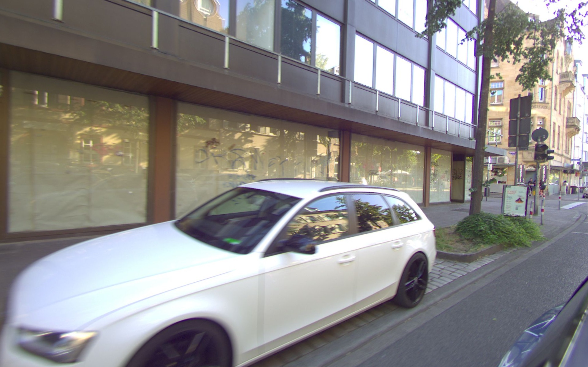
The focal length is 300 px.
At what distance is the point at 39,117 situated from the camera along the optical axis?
5201mm

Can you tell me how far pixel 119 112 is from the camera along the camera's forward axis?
600 centimetres

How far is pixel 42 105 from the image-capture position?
5.23m

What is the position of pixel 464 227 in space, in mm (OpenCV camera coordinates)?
(4649, 1224, 8122)

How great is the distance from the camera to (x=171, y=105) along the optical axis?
6611mm

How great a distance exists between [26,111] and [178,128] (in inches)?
99.5

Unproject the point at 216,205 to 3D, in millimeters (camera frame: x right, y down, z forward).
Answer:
(-868, 293, 3573)

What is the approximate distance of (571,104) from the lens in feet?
123

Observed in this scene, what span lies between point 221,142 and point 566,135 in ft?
146

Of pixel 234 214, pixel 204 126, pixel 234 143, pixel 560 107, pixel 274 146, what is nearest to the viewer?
pixel 234 214

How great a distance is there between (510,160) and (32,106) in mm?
36863

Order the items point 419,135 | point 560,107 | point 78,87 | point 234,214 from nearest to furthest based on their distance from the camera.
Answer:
point 234,214
point 78,87
point 419,135
point 560,107

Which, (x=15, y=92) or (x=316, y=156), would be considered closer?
(x=15, y=92)

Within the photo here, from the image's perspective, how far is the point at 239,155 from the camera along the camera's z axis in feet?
25.5

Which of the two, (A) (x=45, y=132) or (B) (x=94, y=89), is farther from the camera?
(B) (x=94, y=89)

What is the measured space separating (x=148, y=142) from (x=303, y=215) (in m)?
3.85

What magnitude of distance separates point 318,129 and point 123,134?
551cm

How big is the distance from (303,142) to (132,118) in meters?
4.69

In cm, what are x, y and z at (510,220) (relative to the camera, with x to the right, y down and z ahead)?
(567, 100, 783)

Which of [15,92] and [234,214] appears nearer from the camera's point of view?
[234,214]

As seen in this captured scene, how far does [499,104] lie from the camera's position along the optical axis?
31.5m

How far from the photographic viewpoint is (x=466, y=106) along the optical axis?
1835 cm

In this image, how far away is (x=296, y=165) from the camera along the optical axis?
902 cm
